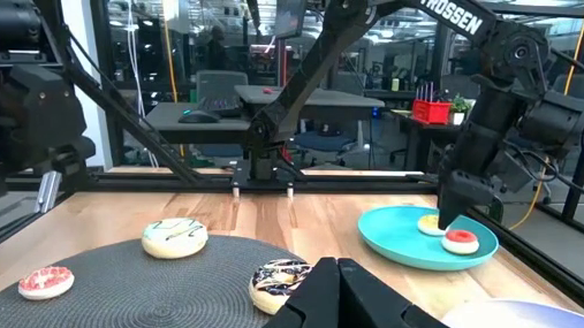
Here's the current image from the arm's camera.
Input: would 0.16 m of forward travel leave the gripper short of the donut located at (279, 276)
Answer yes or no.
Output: yes
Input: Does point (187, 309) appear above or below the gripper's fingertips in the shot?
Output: below
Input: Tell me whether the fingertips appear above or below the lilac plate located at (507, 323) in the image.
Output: above
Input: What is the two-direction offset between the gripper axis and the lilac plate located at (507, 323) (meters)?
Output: right: 0.197 m, down: 0.188 m
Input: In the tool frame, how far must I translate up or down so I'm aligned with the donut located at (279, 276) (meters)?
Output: down: 0.154 m
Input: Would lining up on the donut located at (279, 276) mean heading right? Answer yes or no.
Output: no
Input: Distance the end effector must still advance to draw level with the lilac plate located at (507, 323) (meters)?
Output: 0.219 m
